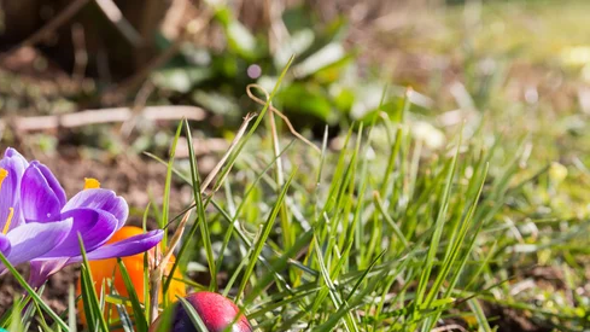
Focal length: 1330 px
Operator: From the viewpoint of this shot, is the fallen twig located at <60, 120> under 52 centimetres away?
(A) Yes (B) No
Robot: B
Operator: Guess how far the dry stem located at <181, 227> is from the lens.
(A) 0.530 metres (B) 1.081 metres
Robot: A
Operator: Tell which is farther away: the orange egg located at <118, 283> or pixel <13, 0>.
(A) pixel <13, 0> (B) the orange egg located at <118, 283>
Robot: A
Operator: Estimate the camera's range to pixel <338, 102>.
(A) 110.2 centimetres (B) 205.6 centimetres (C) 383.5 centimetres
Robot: A
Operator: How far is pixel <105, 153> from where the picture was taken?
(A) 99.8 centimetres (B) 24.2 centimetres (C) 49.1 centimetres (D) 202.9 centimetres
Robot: A
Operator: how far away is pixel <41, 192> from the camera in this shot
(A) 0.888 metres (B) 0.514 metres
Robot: B
